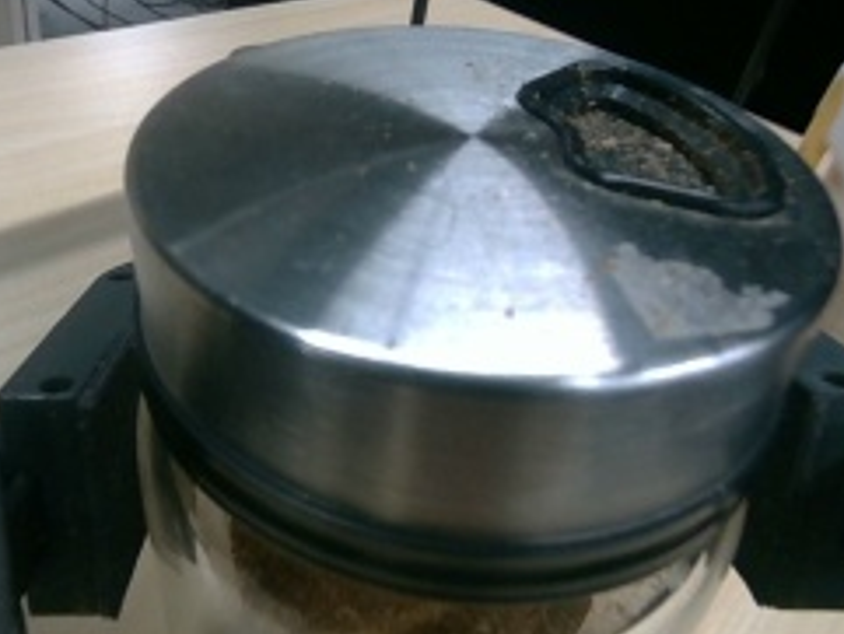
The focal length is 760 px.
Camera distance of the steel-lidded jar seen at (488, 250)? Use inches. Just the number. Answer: 2.3
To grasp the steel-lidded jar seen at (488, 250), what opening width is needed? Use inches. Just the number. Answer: 2.1
